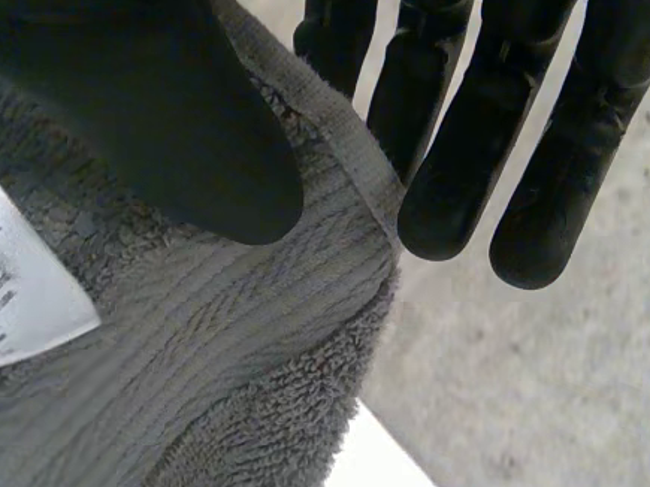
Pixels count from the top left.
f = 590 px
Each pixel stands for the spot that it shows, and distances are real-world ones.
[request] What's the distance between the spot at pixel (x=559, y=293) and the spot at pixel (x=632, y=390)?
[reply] 11.4 cm
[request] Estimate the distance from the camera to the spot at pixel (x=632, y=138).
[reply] 57.2 cm
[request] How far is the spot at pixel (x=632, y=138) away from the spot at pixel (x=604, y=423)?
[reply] 28.1 cm
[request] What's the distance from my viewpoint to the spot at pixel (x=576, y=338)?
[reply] 57.0 cm
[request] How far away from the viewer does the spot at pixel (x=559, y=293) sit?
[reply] 58.4 cm
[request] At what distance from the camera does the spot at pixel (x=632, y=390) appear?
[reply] 53.8 cm
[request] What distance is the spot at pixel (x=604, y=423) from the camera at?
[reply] 54.6 cm
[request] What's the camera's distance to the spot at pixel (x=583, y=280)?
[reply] 57.5 cm
